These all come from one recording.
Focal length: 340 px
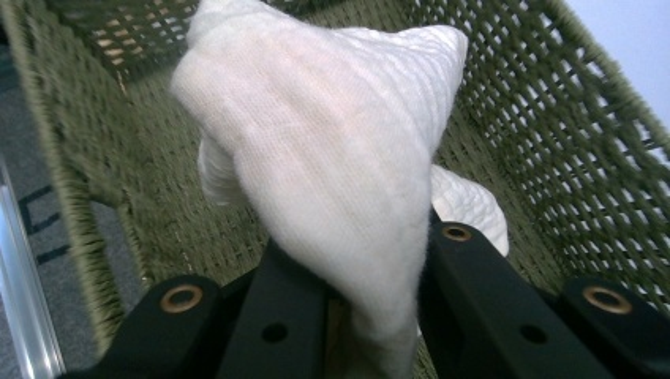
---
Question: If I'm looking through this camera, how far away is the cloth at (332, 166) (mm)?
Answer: It's about 69mm away.

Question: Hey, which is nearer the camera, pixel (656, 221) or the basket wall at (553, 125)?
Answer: Pixel (656, 221) is in front.

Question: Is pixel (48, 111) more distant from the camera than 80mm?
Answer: yep

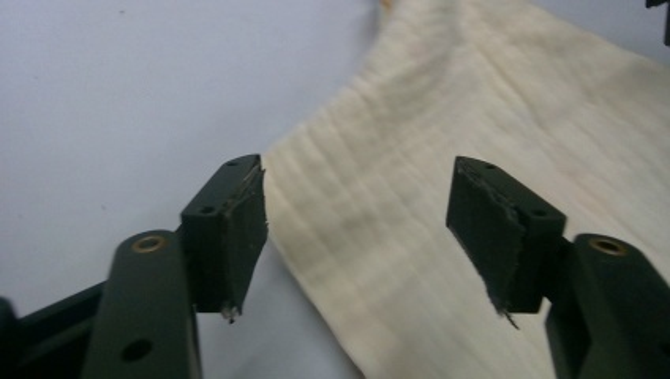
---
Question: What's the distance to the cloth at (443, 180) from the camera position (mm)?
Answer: The depth is 158mm.

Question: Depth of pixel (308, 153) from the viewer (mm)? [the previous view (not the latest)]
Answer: Somewhere near 70mm.

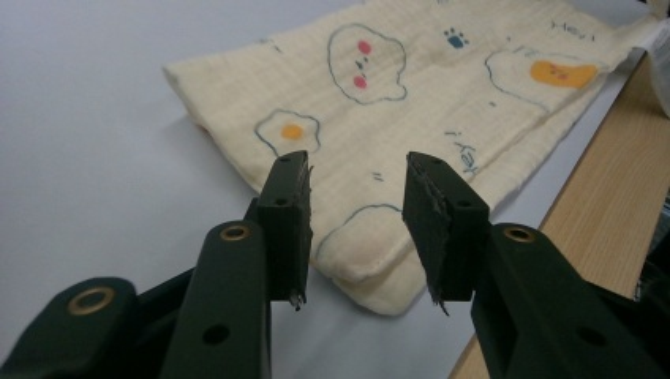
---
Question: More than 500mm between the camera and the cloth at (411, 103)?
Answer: nope

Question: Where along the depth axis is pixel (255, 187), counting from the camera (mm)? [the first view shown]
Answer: Maybe 69mm.

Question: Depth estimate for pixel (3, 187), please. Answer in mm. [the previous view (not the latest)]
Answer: Looks like 138mm.

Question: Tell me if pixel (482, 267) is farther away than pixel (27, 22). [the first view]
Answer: nope

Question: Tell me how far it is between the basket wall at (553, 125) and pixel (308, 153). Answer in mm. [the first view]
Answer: Looks like 197mm.

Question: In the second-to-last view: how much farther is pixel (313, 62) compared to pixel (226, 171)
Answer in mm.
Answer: Pixel (313, 62) sits 98mm further back.

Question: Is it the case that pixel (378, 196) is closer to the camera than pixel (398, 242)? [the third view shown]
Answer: nope

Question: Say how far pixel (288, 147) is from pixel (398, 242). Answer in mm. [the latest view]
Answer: About 65mm.

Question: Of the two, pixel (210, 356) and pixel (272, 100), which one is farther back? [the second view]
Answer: Pixel (272, 100) is more distant.

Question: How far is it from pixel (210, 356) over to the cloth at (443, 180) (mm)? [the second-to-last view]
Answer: Just about 118mm.

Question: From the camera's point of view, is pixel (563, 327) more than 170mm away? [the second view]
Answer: nope

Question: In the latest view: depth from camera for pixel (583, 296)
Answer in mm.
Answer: It's 57mm away.

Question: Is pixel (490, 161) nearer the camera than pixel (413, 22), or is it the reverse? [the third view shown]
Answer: Looks like pixel (490, 161).

